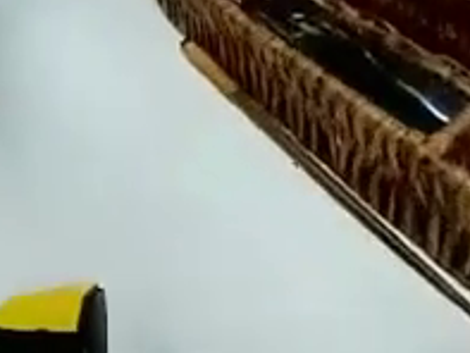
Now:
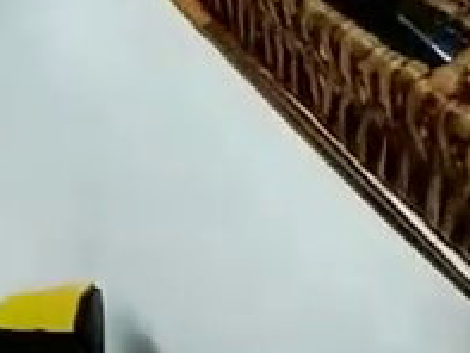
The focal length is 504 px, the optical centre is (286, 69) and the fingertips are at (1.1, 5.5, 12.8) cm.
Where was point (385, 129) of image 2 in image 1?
[393, 182]
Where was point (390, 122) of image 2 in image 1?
[396, 176]
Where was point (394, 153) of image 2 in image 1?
[400, 201]
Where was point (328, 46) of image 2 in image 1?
[343, 115]
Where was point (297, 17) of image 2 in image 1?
[316, 91]
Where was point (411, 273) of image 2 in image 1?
[416, 295]
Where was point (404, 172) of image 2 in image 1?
[408, 216]
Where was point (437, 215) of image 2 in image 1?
[437, 247]
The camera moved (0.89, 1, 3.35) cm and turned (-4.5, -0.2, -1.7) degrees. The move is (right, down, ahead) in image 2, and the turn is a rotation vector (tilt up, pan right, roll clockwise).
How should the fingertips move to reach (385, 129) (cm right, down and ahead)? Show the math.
Same point in image 1: (393, 182)
Lens distortion: too large to triangulate
Estimated depth: about 13.9 cm
Right of the camera = (x - centre x) * depth / focal length = (385 - 286) * 13.9 / 504 = 2.7 cm
Down from the camera = (y - centre y) * depth / focal length = (129 - 69) * 13.9 / 504 = 1.7 cm
From the fingertips = (right, down, depth) - fingertips = (2.7, 1.7, 13.9) - (1.1, 5.5, 12.8) = (1.6, -3.8, 1.1) cm
Between the fingers? no
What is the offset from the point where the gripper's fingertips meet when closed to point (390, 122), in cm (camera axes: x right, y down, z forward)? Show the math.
Same point in image 1: (396, 176)
Lens distortion: too large to triangulate
Estimated depth: about 13.4 cm
Right of the camera = (x - centre x) * depth / focal length = (390 - 286) * 13.4 / 504 = 2.8 cm
Down from the camera = (y - centre y) * depth / focal length = (122 - 69) * 13.4 / 504 = 1.4 cm
From the fingertips = (right, down, depth) - fingertips = (2.8, 1.4, 13.4) - (1.1, 5.5, 12.8) = (1.7, -4.1, 0.6) cm
Between the fingers? no
